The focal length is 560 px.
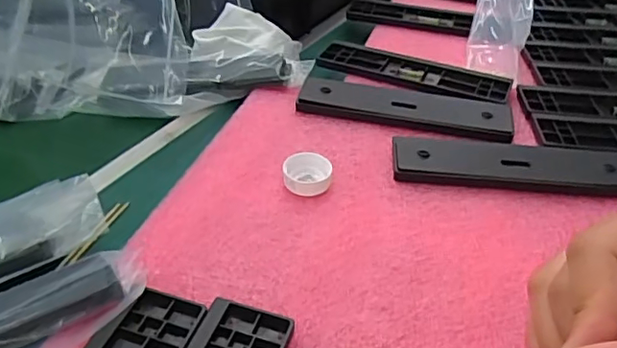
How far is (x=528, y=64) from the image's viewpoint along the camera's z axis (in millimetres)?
491

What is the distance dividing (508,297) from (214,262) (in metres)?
0.158

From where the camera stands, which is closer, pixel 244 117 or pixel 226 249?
pixel 226 249

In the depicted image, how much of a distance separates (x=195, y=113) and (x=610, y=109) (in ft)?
1.068

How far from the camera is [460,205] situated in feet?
1.154

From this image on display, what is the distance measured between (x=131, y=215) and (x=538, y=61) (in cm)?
36.7

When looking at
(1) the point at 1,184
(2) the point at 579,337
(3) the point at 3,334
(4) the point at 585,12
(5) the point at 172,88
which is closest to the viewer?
(2) the point at 579,337

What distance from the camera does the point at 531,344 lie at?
0.740ft

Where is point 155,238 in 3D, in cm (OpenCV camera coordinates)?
(-8.7, 3.7, 31.8)

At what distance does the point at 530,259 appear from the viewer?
317 mm

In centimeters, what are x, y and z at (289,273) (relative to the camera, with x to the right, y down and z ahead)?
(-1.0, 5.4, 30.3)

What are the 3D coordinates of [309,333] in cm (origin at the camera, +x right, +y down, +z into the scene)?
(0.0, 7.8, 27.3)

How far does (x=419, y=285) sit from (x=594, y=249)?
0.382ft

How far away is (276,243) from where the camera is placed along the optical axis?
31.9 centimetres

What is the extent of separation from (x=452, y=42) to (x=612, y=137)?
18.2cm

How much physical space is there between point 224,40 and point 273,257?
0.807 ft

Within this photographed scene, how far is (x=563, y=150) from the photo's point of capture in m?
0.390

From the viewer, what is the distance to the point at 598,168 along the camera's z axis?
37.2cm

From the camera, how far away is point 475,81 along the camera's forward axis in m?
0.457

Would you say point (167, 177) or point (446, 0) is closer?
point (167, 177)

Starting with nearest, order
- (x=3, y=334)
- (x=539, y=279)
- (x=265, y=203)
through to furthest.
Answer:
(x=539, y=279) → (x=3, y=334) → (x=265, y=203)

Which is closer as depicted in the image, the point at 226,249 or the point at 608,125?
the point at 226,249

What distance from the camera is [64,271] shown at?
0.286m
